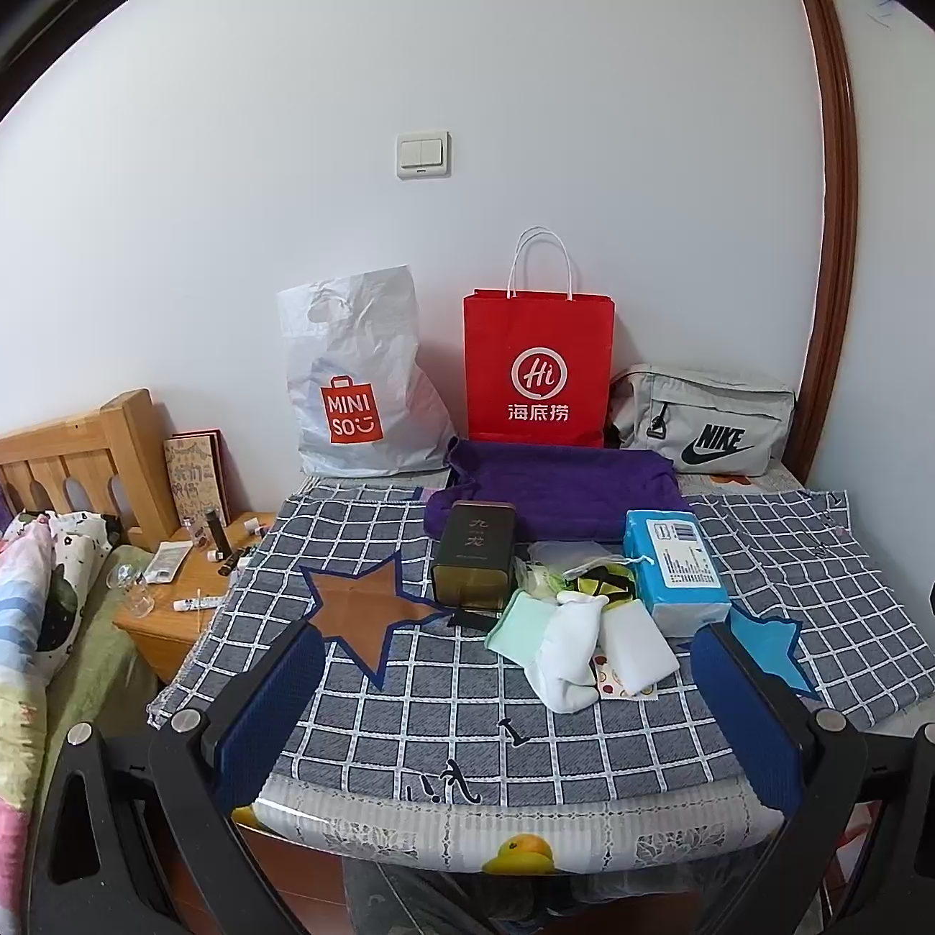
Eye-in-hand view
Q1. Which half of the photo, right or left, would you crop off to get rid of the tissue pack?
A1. Right

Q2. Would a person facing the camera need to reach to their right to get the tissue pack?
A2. No

